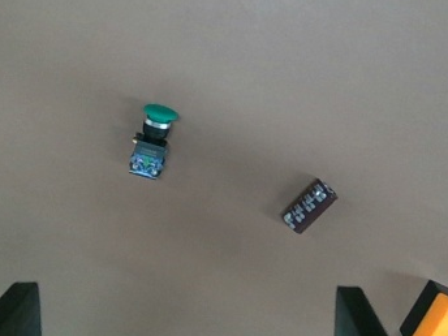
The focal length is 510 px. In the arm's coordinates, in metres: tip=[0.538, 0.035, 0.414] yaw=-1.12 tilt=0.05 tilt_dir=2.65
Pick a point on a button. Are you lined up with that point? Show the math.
Button: at (152, 142)
Going straight down, the gripper lands at: (227, 114)
Gap right in the picture ~ -0.082 m
Gap up in the picture ~ -0.026 m
Picture right, in the arm's axes = (cos(yaw), sin(yaw)) = (cos(-1.12), sin(-1.12)) = (0.436, -0.900)
Picture up, in the arm's axes = (-sin(yaw), cos(yaw)) = (0.900, 0.436)
Move = gap right * picture right + gap up * picture up = -0.082 * (0.436, -0.900) + (-0.026) * (0.900, 0.436) = (-0.059, 0.062) m
Goal = tip + move = (0.538, 0.035) + (-0.059, 0.062) = (0.479, 0.097) m
Distance to move = sqrt((-0.059)**2 + 0.062**2) = 0.086 m
Lined up (within 0.02 m)? 0.086 >= 0.02, so no
